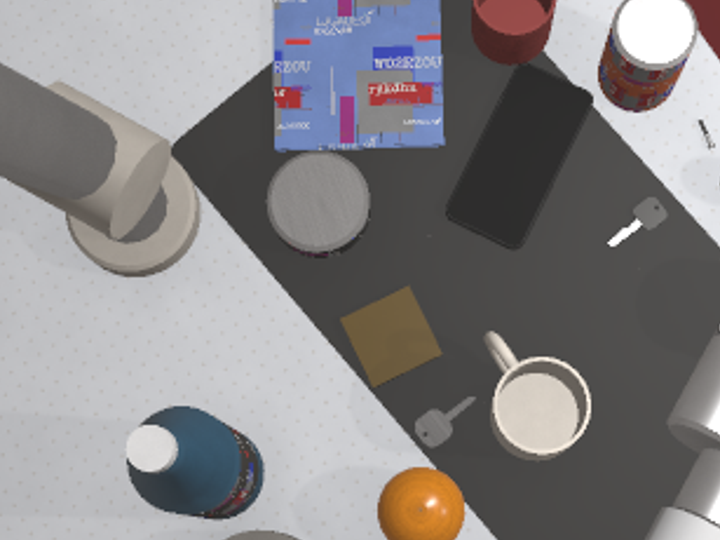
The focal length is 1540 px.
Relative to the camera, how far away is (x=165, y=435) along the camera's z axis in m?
0.976

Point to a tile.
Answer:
[390,336]

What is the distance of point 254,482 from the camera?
1.212 m

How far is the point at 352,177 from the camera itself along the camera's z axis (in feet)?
4.180

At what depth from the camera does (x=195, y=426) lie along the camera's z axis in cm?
106.4

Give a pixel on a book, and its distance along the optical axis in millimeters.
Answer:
[357, 29], 1324 millimeters

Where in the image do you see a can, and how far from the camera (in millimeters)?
[646,50], 1191 millimeters

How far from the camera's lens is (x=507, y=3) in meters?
1.327

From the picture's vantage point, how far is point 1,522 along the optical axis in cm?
127.3

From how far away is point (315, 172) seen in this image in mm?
1277

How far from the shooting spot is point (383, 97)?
131.2 cm
